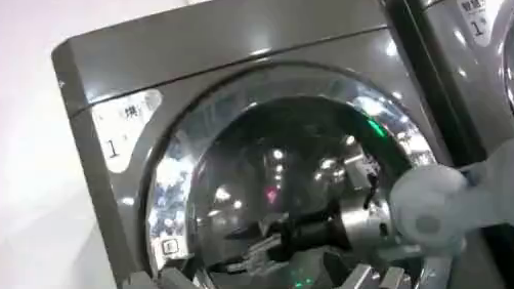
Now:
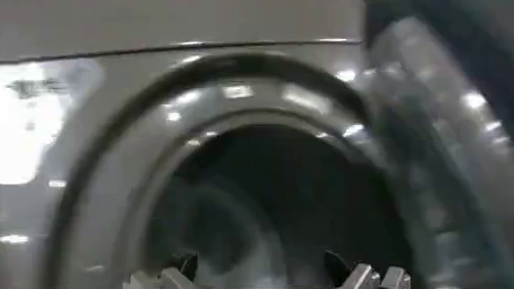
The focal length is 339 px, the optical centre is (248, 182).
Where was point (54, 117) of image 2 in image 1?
[136, 130]
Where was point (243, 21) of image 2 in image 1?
[260, 36]
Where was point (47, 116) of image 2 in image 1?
[132, 130]
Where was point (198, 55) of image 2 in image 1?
[225, 72]
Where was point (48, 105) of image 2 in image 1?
[132, 122]
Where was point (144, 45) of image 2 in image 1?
[188, 71]
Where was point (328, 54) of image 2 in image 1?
[334, 50]
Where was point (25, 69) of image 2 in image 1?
[120, 101]
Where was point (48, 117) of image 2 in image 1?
[133, 130]
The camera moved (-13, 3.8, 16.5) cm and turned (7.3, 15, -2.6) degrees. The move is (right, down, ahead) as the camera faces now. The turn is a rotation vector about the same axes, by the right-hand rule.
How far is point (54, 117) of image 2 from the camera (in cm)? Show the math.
In image 1: (136, 130)
Lens distortion: small
With the camera's turn undone = (136, 130) rotated by (-7.3, -15, 2.6) degrees = (30, 162)
Shift in y = 162 − 117 = 45 px
Pixels from centre = 162 − 182 = -20 px
Depth = (focal length × move down − pixels from centre × move ahead) ÷ shift = (339 × 3.8 − (-20) × 16.5) ÷ 45 = (1288.2 − (-330)) ÷ 45 = 1618.2 ÷ 45 = 36.0 cm
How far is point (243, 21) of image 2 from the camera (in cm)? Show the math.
In image 1: (260, 36)
Lens distortion: small
With the camera's turn undone = (260, 36) rotated by (-7.3, -15, 2.6) degrees = (177, 81)
Shift in x = 177 − 243 = -66 px
Pixels from centre = 177 − 248 = -71 px
Depth = (focal length × move right − pixels from centre × move ahead) ÷ shift = (339 × (-13) − (-71) × 16.5) ÷ (-66) = (-4407 − (-1171.5)) ÷ (-66) = -3235.5 ÷ (-66) = 49.0 cm
